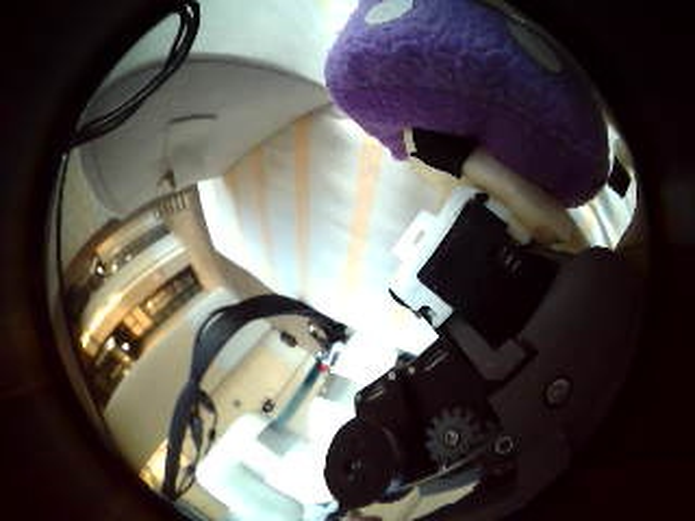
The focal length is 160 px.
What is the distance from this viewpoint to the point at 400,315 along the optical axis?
17.6 cm

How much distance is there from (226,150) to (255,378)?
3.327 meters

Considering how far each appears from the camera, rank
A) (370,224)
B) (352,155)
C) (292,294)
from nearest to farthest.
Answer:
(352,155), (370,224), (292,294)

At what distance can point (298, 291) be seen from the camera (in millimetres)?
248

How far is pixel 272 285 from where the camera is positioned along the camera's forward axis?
28.2 cm

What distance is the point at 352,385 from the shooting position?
0.195m

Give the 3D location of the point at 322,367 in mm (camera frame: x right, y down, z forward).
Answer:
(-107, 511, 660)

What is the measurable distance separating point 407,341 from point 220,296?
4.477 meters

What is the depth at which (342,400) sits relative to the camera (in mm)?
174

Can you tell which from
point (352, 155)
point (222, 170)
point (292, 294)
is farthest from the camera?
point (292, 294)

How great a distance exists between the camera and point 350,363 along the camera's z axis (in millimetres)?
225

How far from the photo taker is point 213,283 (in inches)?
149.62

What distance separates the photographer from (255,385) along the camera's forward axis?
2.068 m

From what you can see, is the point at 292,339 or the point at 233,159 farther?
the point at 292,339

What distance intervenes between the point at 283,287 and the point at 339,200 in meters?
0.190

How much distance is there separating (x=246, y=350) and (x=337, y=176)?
3501 mm

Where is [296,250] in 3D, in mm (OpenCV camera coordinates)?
(-62, -7, 200)

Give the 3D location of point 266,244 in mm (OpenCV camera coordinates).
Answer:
(-116, -18, 225)

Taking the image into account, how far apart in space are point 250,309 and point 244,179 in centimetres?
17.0

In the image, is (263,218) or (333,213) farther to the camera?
(263,218)

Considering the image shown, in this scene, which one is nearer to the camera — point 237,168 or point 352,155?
point 352,155

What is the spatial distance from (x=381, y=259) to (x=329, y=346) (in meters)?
0.528

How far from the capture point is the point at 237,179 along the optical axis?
7.25 inches
